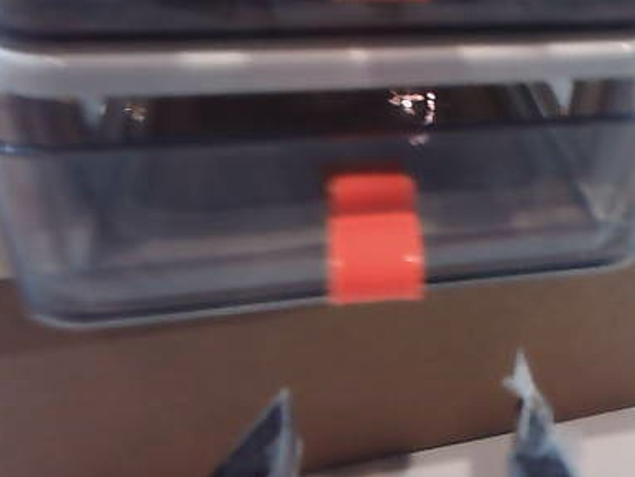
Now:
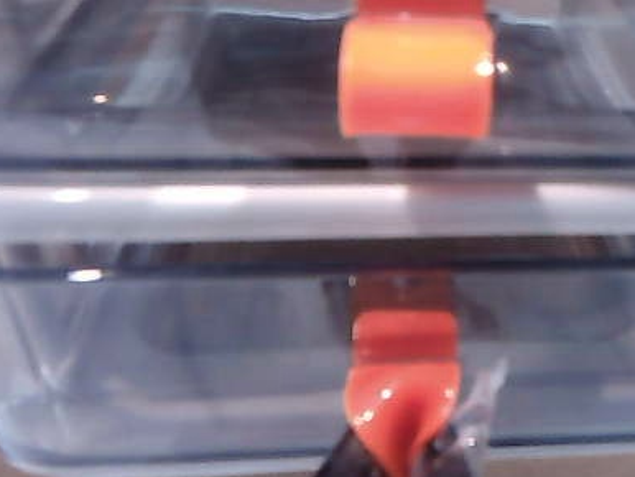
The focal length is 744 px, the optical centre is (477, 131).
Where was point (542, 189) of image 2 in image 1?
[463, 49]
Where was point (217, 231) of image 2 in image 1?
[230, 81]
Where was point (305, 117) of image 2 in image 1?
out of view
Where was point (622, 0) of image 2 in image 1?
out of view
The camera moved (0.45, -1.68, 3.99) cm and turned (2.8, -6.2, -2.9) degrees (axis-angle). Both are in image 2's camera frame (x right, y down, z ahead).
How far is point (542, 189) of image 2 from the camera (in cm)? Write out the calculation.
In image 1: (463, 49)
Lens distortion: small
Without the rotation = (463, 49) rotated by (-2.8, 6.2, 2.9) degrees = (547, 87)
Disparity in y = 87 - 189 = -102 px
Pixels from centre = 87 - 131 = -44 px
Depth = (focal length * move down - pixels from centre * move ahead) / disparity = (744 * (-1.68) - (-44) * 3.99) / (-102) = (-1249.92 - (-175.56)) / (-102) = -1074.36 / (-102) = 10.5 cm
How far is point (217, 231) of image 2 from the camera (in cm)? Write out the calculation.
In image 1: (230, 81)
Lens distortion: small
Without the rotation = (230, 81) rotated by (-2.8, 6.2, 2.9) degrees = (319, 108)
Disparity in y = 108 - 231 = -123 px
Pixels from centre = 108 - 131 = -23 px
Depth = (focal length * move down - pixels from centre * move ahead) / disparity = (744 * (-1.68) - (-23) * 3.99) / (-123) = (-1249.92 - (-91.77)) / (-123) = -1158.15 / (-123) = 9.4 cm
